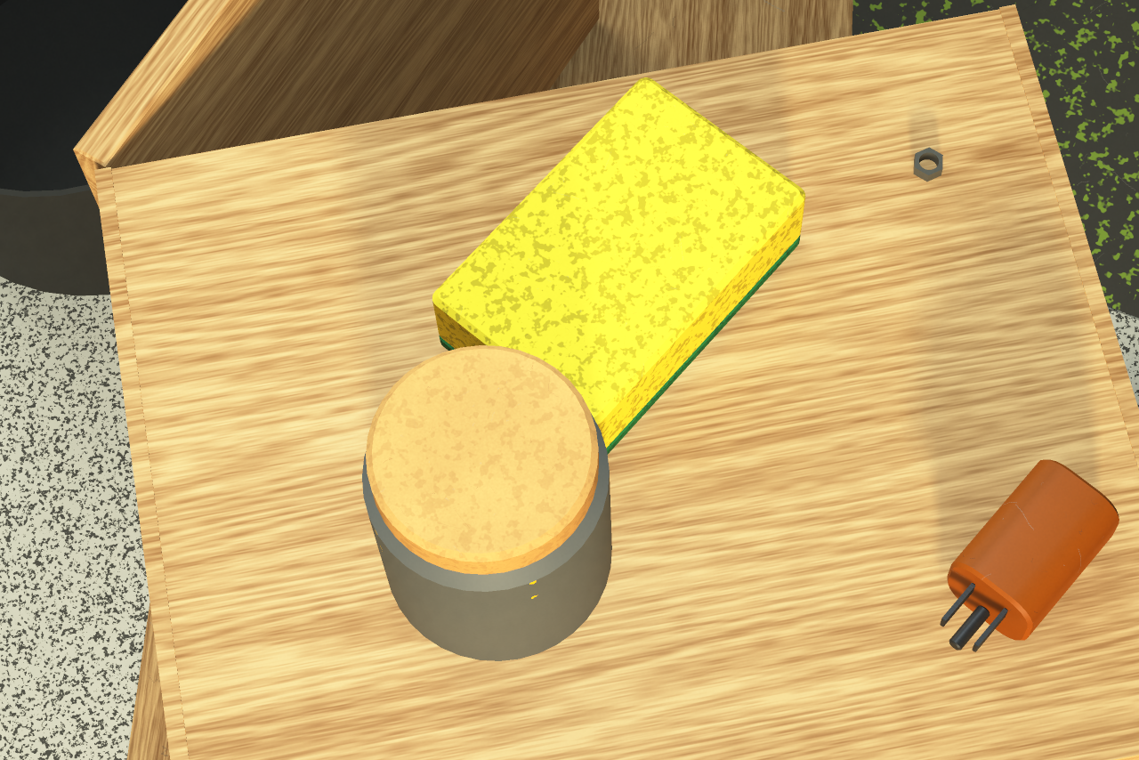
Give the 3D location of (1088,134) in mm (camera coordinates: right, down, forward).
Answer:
(460, -217, 2187)

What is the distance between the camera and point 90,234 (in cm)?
118.8

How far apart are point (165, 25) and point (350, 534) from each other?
1.866 ft

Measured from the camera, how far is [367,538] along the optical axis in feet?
2.666

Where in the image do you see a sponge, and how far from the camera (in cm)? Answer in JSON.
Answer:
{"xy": [627, 255], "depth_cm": 81.0}

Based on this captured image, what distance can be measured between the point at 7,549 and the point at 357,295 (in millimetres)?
422

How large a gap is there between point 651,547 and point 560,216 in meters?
0.113

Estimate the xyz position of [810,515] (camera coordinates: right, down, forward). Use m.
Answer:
(0.079, 0.045, 0.811)

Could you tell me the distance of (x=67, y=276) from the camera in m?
1.230

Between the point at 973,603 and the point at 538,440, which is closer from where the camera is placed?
the point at 538,440

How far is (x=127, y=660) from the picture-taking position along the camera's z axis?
117.7 cm

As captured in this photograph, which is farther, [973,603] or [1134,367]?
[1134,367]

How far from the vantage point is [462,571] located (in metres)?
0.718

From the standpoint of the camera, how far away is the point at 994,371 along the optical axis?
830 millimetres

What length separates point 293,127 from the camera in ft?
3.301

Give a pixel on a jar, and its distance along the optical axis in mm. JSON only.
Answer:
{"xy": [489, 502], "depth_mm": 713}

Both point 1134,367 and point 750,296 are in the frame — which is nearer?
point 750,296

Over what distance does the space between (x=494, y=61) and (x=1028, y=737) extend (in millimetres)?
520

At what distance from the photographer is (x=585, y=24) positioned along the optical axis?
1288mm
